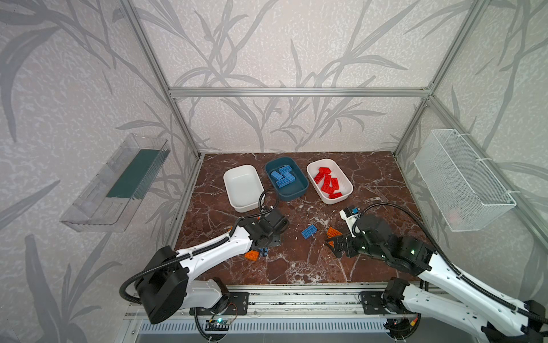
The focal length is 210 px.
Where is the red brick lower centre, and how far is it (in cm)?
(326, 187), 105.5 cm
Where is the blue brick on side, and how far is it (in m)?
(287, 168), 1.128 m
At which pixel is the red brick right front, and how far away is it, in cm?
(319, 177), 109.5 cm
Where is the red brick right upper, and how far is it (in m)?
(335, 184), 1.070 m
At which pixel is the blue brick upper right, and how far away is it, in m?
(275, 173), 1.106 m
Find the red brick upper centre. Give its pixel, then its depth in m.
(322, 171), 1.096 m
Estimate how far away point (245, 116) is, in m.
1.084
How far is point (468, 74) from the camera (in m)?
0.788
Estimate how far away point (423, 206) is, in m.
1.055
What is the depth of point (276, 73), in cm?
91.9
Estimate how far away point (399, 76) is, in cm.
93.5
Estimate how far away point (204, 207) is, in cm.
100.7
